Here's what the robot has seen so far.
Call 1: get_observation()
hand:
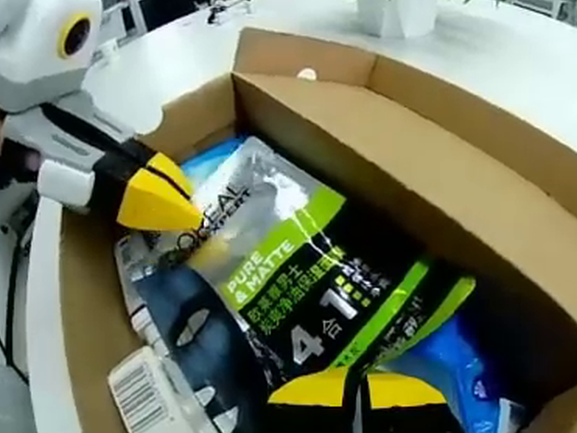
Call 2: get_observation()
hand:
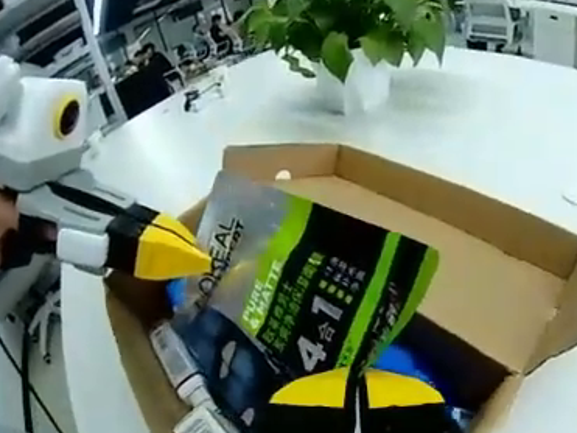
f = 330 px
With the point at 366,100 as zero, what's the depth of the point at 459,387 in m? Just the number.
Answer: -0.429
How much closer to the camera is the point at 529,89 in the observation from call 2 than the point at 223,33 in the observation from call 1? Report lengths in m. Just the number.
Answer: 0.244
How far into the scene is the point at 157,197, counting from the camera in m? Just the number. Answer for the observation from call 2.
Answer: 0.585
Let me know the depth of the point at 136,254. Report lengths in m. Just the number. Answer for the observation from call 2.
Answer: 0.173
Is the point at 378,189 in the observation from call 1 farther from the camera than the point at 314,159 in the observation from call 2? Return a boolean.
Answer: false
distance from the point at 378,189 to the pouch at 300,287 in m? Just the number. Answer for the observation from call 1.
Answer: 0.055
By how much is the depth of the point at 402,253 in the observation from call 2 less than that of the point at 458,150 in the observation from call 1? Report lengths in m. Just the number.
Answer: 0.092
